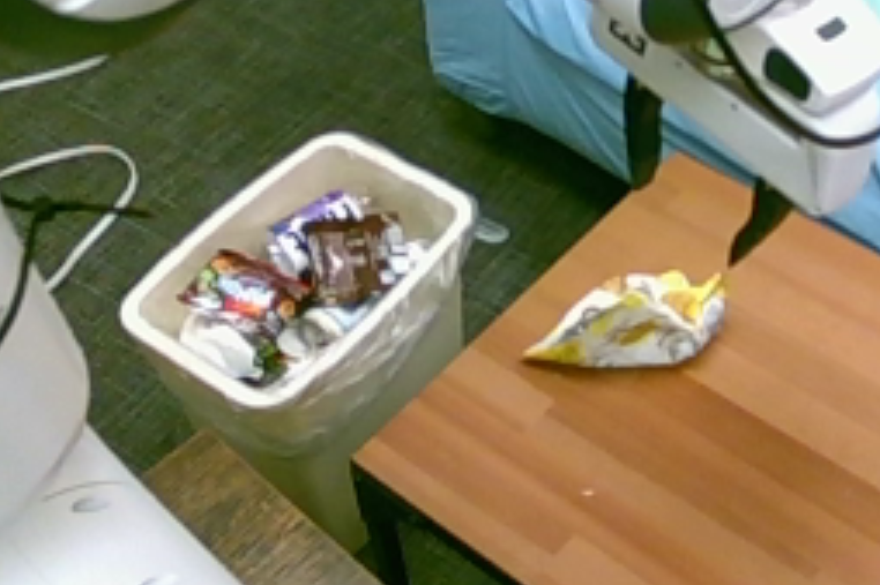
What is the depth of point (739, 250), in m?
0.861
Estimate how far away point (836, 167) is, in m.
0.744
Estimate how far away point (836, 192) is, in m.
0.761
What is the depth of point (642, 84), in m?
0.858
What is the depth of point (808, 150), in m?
0.755
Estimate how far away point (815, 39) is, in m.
0.718
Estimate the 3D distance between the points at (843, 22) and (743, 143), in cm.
10.2
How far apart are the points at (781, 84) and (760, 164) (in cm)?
8.0
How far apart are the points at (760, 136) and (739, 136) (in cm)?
1.7
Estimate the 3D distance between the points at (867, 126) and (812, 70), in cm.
5.8
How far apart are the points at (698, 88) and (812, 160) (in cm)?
8.9
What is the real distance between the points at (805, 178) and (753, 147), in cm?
4.0
